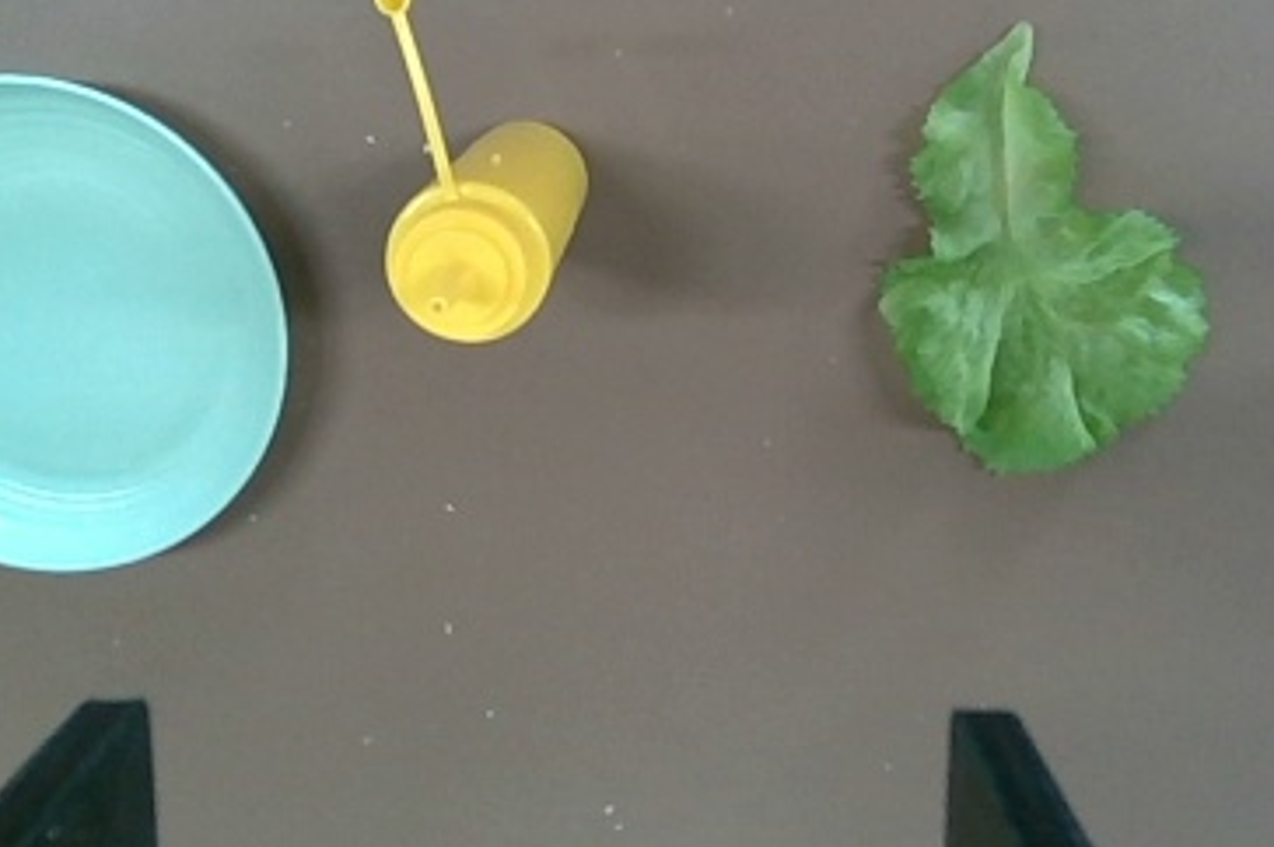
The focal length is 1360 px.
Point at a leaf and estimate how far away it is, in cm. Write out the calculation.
Position in the image: (1051, 327)
Edge pixels: (925, 143), (1125, 426)
Size in the image = sqrt((1125 - 925)^2 + (426 - 143)^2) = 347 px
True size ≈ 14.0 cm
Distance from the camera = focal length * true size / size in the image = 1360 * 14.0 / 347 = 54.9 cm
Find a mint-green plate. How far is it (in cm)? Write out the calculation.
Position in the image: (33, 313)
Edge pixels: (35, 78), (35, 568)
Size in the image = 568 - 78 = 490 px
True size ≈ 19.7 cm
Distance from the camera = focal length * true size / size in the image = 1360 * 19.7 / 490 = 54.7 cm
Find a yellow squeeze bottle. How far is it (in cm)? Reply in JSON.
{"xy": [477, 243], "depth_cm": 37.4}
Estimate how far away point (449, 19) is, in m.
0.514
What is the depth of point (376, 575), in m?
0.565
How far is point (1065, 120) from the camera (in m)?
0.515
